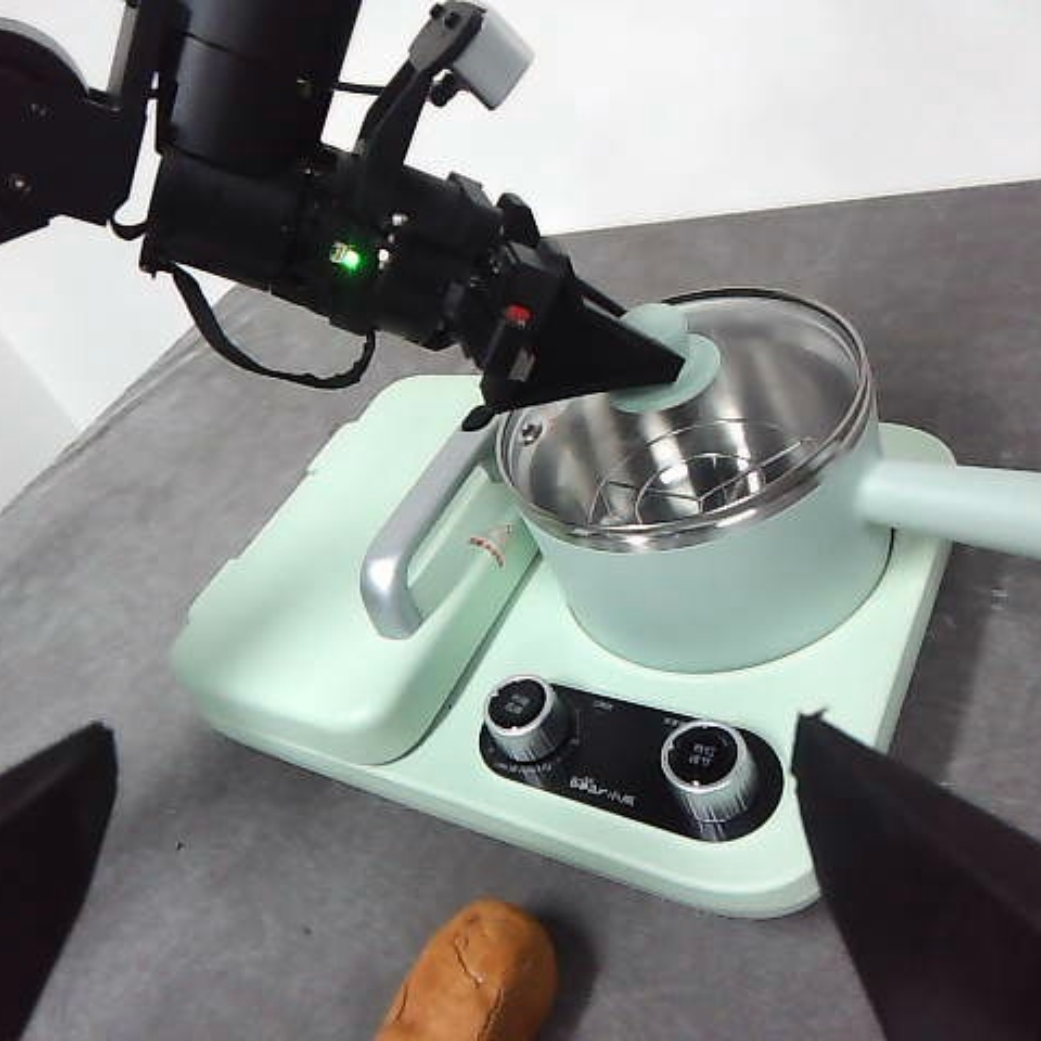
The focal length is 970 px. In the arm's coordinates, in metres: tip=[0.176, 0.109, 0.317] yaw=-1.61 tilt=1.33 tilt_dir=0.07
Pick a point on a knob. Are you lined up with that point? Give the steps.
Knob: pixel (708, 764)
Spot straight below the gripper: below the picture
Gap right in the picture ~ 0.007 m
Gap up in the picture ~ 0.165 m
Picture right, in the arm's axes = (cos(yaw), sin(yaw)) = (cos(-1.61), sin(-1.61)) = (-0.039, -0.999)
Picture up, in the arm's axes = (-sin(yaw), cos(yaw)) = (0.999, -0.039)
Move = gap right * picture right + gap up * picture up = 0.007 * (-0.039, -0.999) + 0.165 * (0.999, -0.039) = (0.165, -0.013) m
New position = tip + move = (0.176, 0.109) + (0.165, -0.013) = (0.341, 0.096) m
Distance to move = sqrt(0.165**2 + (-0.013)**2) = 0.166 m
Lined up (within 0.02 m)? 0.166 >= 0.02, so no
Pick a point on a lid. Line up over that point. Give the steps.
Lid: pixel (612, 471)
Spot straight below the gripper: below the picture
Gap right in the picture ~ 0.004 m
Gap up in the picture ~ 0.304 m
Picture right, in the arm's axes = (cos(yaw), sin(yaw)) = (cos(-1.61), sin(-1.61)) = (-0.039, -0.999)
Picture up, in the arm's axes = (-sin(yaw), cos(yaw)) = (0.999, -0.039)
Move = gap right * picture right + gap up * picture up = 0.004 * (-0.039, -0.999) + 0.304 * (0.999, -0.039) = (0.304, -0.016) m
New position = tip + move = (0.176, 0.109) + (0.304, -0.016) = (0.480, 0.093) m
Distance to move = sqrt(0.304**2 + (-0.016)**2) = 0.304 m
Lined up before the move (within 0.02 m)? 0.304 >= 0.02, so no
